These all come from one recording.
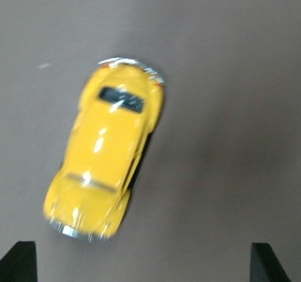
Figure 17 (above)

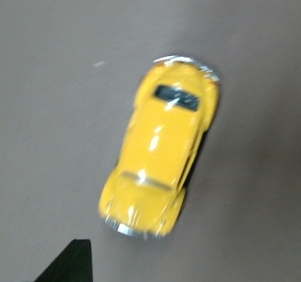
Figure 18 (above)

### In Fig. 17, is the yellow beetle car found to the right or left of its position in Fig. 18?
Left

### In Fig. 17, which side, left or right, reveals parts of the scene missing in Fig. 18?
Right

